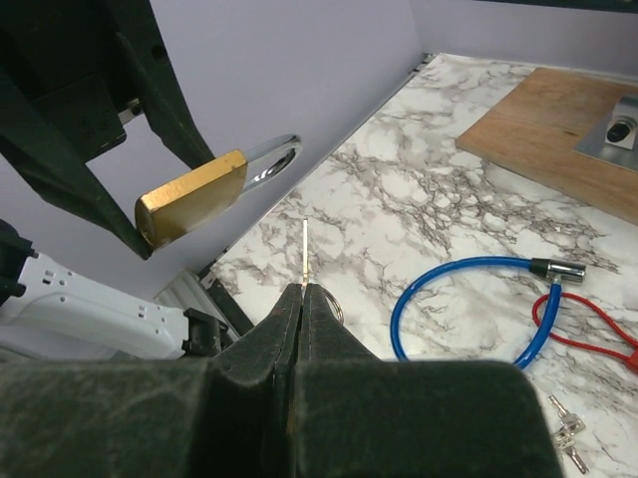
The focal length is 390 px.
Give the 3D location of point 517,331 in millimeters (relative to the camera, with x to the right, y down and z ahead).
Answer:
(241, 111, 478)

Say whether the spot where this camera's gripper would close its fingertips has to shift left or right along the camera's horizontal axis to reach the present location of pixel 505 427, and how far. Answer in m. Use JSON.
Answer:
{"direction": "right", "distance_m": 0.020}

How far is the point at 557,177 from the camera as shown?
0.566 metres

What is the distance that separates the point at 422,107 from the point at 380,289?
1.399ft

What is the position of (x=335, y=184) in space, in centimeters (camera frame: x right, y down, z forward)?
(2.7, -11.2, 77.8)

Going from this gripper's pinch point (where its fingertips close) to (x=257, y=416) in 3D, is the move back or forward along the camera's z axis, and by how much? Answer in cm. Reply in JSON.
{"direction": "back", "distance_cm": 10.0}

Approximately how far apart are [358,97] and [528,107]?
362 millimetres

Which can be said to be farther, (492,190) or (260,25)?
(260,25)

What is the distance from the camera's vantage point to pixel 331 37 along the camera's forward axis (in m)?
0.781

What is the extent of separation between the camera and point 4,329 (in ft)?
2.072

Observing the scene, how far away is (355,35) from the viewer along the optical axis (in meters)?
0.813

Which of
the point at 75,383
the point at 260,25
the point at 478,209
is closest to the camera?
the point at 75,383

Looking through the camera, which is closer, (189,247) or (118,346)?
(118,346)

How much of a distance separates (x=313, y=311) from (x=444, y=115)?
0.749m

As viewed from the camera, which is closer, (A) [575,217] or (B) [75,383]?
(B) [75,383]

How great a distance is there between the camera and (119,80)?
218 millimetres

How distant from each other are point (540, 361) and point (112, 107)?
487 mm

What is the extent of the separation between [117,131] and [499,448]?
26.2cm

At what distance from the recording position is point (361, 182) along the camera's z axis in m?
0.750

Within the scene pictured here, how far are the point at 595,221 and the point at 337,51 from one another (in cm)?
57.1

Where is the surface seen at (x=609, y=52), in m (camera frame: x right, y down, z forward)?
(0.472, -0.310, 0.634)

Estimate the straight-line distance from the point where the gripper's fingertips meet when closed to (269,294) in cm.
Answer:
54.5

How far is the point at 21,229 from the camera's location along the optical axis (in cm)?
60.1

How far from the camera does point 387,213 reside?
67.7 centimetres

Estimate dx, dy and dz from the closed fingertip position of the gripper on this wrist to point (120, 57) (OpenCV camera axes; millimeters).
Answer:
(-99, -116, 53)

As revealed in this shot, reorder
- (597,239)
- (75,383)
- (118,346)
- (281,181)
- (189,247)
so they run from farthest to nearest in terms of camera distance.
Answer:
(281,181) > (189,247) > (597,239) > (118,346) > (75,383)

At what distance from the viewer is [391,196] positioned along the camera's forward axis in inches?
27.46
